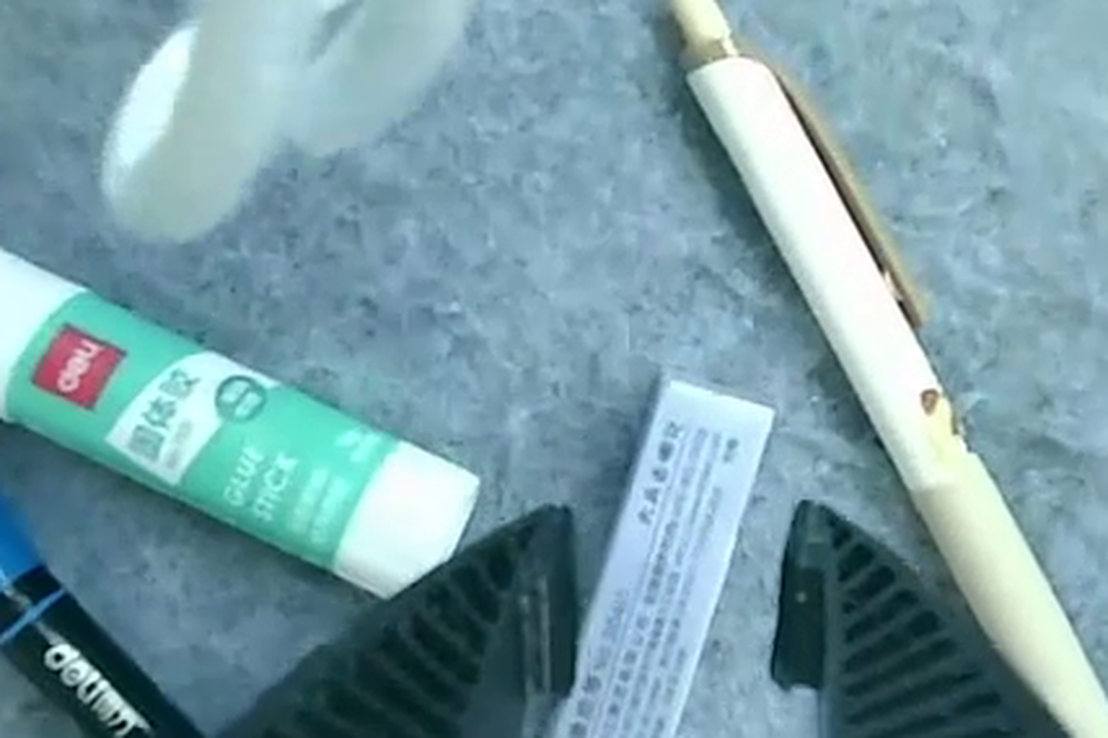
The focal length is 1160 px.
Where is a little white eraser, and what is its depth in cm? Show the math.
Pixel: (658, 627)
Opposite edges: (593, 592), (707, 628)
Apparent span = √((707 − 593)² + (628 − 592)²) = 120 px
Physical span ≈ 1.6 cm
Distance = focal length × physical span ÷ apparent span = 1160 × 1.6 ÷ 120 = 15.5 cm
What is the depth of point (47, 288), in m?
0.153
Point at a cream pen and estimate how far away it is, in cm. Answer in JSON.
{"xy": [873, 366], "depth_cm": 15.8}
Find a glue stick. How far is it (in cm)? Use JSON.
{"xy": [161, 431], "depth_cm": 15.0}
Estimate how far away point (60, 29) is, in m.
0.168
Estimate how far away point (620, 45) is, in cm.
16.7
